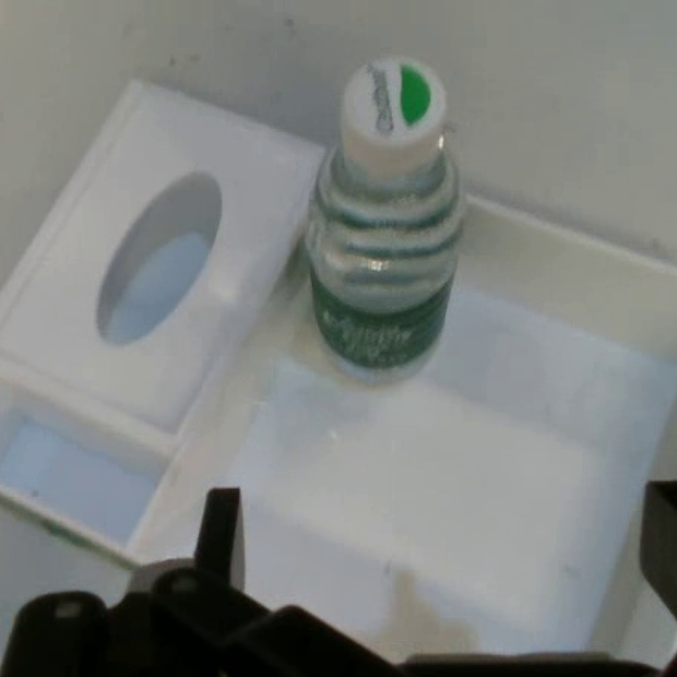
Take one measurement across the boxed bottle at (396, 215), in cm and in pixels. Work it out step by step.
Physical size ~ 5.5 cm
Edges: (310, 201), (461, 226)
Apparent size = sqrt((461 - 310)**2 + (226 - 201)**2) = 153 px
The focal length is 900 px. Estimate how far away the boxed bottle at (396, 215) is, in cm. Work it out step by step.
Distance = focal length * physical size / apparent size = 900 * 5.5 / 153 = 32.4 cm
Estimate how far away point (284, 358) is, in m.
0.45
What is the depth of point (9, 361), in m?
0.38
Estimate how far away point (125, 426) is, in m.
0.36
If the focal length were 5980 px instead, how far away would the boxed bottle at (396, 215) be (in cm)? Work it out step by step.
Distance = focal length * physical size / apparent size = 5980 * 5.5 / 153 = 215.0 cm
